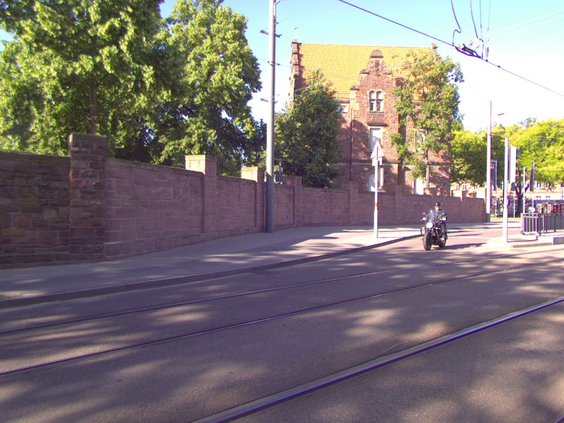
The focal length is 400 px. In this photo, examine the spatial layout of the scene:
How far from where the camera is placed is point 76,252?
28.6ft

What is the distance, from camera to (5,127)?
14.3 metres

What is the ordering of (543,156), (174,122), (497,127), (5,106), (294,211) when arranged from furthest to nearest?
(497,127)
(543,156)
(174,122)
(294,211)
(5,106)

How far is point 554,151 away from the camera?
4741cm

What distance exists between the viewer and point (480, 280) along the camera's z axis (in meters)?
8.26

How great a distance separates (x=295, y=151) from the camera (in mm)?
25933

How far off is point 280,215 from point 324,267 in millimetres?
10508

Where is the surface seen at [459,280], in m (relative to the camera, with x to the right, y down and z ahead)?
(3.60, 1.33, 8.18)

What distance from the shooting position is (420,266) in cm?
987

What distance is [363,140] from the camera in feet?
143

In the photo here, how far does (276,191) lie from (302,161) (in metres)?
7.41

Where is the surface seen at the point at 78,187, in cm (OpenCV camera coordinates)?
(-451, -51, 870)

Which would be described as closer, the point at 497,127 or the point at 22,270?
the point at 22,270

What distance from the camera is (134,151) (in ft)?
117

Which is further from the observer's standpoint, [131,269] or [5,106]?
[5,106]

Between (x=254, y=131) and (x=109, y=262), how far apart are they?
30.6 metres

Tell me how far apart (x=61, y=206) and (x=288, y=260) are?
5424 mm

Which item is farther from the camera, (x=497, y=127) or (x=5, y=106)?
(x=497, y=127)

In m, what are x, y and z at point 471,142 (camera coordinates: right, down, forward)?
(28.91, -10.12, 61.17)

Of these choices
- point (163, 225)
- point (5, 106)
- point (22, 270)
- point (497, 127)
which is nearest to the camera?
point (22, 270)

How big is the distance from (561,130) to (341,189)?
4377 cm

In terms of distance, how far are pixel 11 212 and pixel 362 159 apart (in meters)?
38.6

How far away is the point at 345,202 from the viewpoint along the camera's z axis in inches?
959
